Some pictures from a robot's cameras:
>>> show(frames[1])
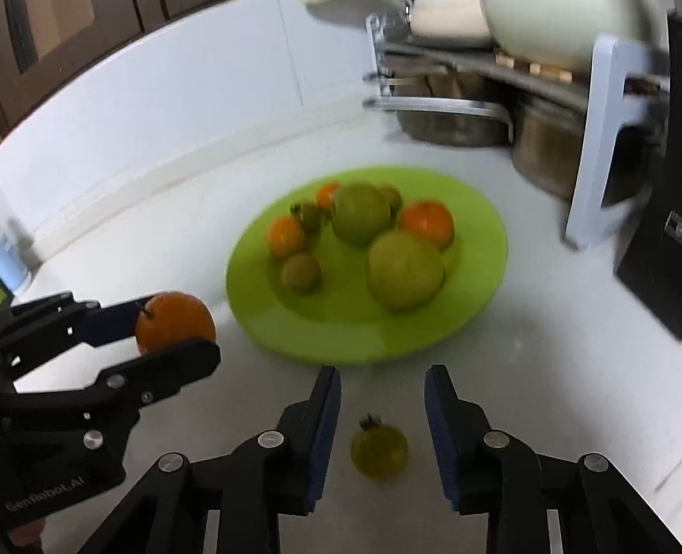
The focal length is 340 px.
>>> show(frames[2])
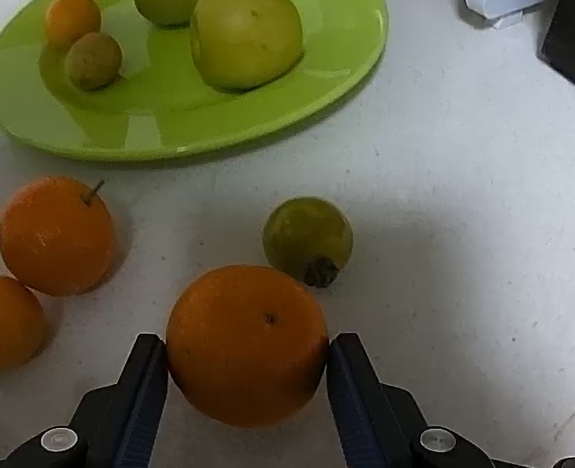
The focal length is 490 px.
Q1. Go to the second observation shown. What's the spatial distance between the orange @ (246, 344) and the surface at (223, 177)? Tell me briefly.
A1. About 0.099 m, straight-line.

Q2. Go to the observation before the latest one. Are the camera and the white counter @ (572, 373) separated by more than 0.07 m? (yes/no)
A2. yes

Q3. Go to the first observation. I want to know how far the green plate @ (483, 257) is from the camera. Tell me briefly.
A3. Looks like 0.224 m.

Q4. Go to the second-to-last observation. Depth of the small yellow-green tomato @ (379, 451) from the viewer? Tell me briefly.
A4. Estimated at 0.147 m.

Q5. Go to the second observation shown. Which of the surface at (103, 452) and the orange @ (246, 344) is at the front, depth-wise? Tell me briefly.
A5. The surface at (103, 452) is the nearer one.

